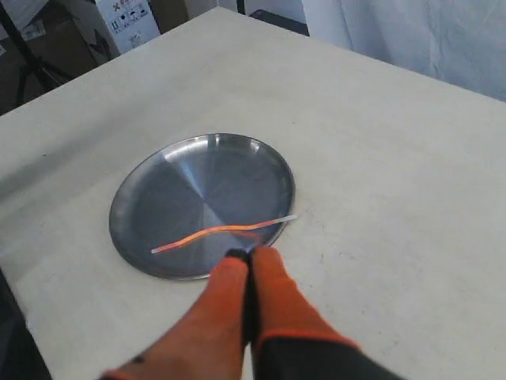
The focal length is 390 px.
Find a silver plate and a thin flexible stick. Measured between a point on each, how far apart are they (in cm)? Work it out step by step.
Silver plate: pixel (206, 181), depth ≈ 59.2 cm
Thin flexible stick: pixel (220, 229), depth ≈ 52.5 cm
Offset in the image plane ≈ 6.8 cm
Depth offset = 59.2 - 52.5 = 6.7 cm
Distance = √(offset in the image plane² + depth offset²) = √(6.8² + 6.7²) = 9.5 cm
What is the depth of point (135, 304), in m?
0.465
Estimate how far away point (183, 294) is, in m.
0.464
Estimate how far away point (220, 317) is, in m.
0.078
